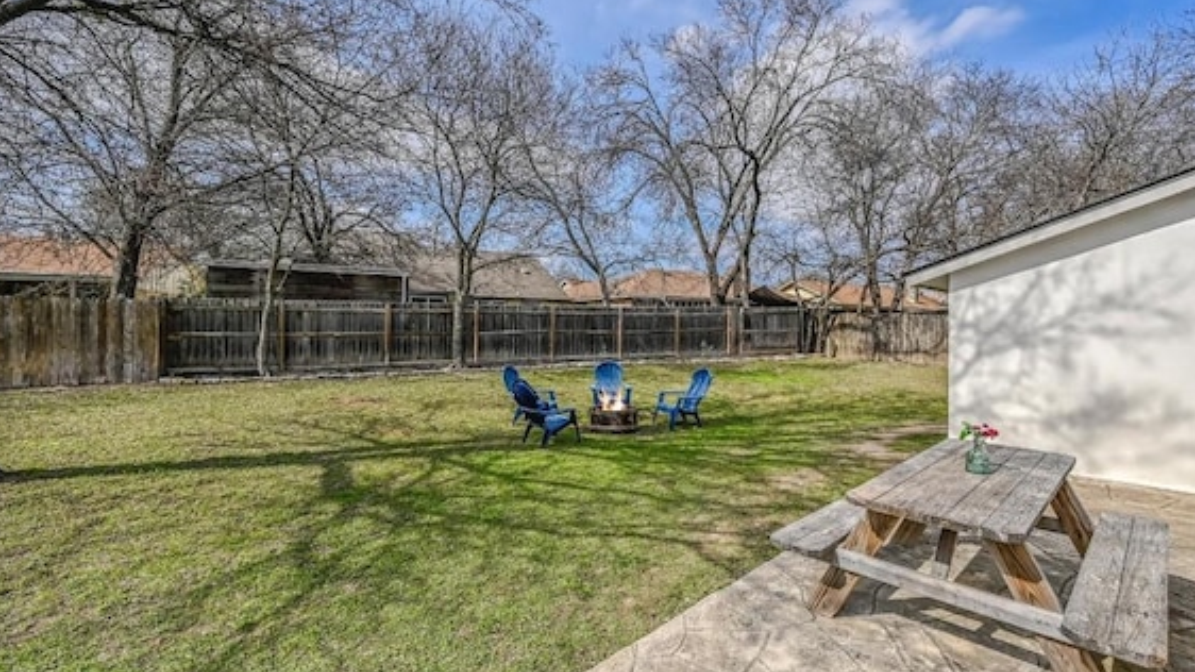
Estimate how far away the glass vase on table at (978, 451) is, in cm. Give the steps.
Edges: (978, 422), (978, 474)
Actual span ≈ 29.2 cm
Apparent span = 474 - 422 = 52 px
Focal length ≈ 600 px
Distance = focal length * actual span / apparent span = 600 * 29.2 / 52 = 336.9 cm
